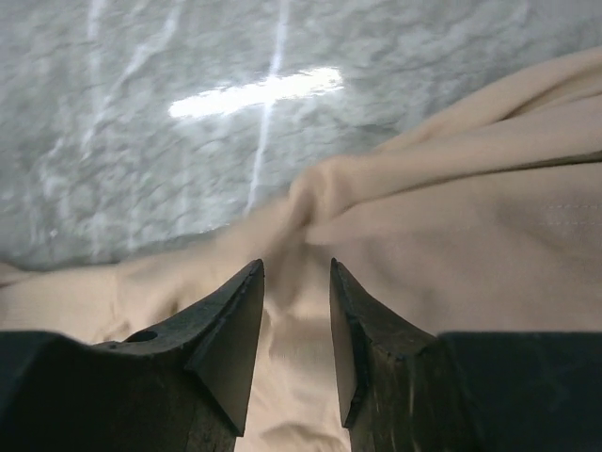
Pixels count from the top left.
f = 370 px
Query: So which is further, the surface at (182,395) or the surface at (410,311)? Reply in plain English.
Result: The surface at (410,311).
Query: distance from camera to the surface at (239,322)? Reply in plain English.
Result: About 104 millimetres.
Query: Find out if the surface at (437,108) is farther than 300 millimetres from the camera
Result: No.
